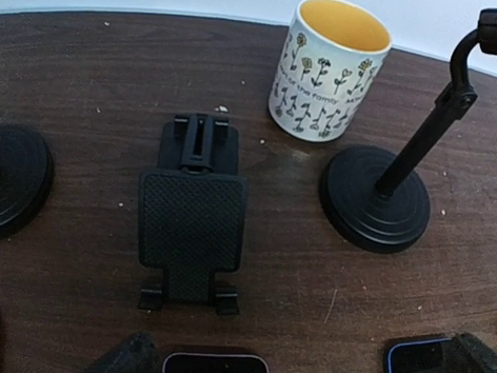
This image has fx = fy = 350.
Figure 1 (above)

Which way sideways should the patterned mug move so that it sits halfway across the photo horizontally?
left
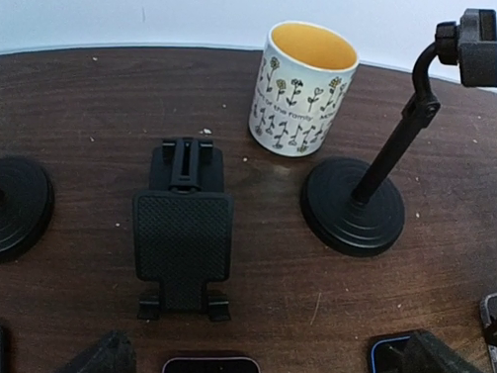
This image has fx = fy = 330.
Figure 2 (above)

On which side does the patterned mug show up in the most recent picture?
right
